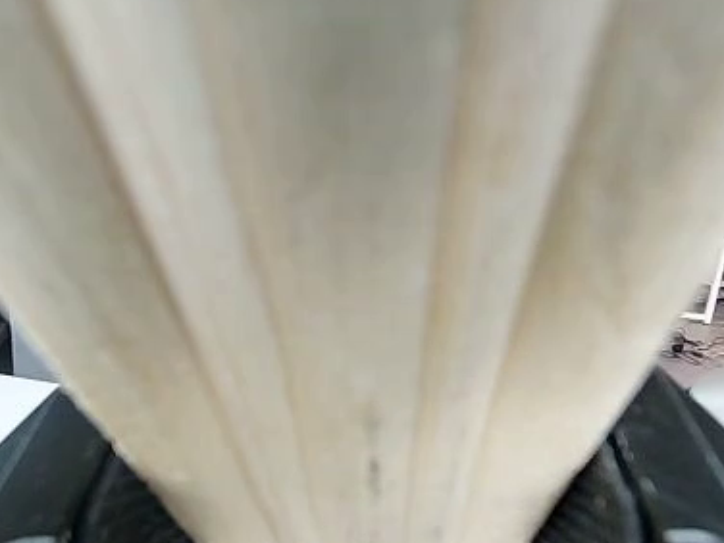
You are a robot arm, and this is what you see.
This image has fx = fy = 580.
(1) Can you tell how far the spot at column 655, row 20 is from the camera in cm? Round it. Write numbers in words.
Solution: four centimetres
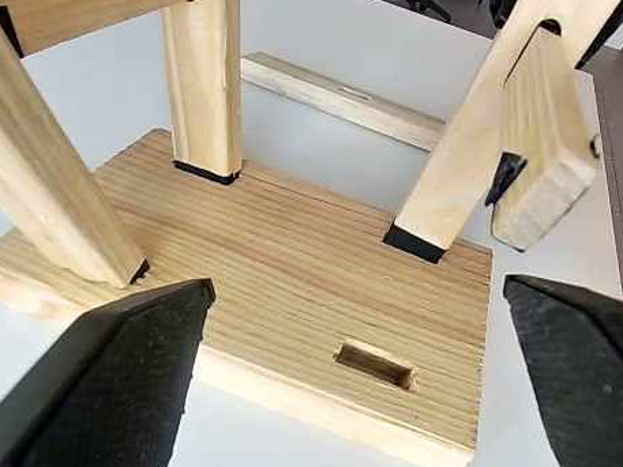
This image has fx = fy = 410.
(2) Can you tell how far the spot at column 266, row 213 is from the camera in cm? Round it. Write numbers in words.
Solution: twenty-six centimetres
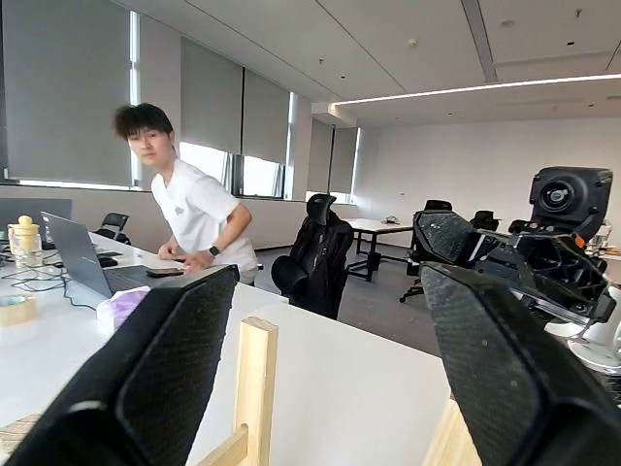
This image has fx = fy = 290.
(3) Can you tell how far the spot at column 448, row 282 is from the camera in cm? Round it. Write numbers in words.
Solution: eight centimetres
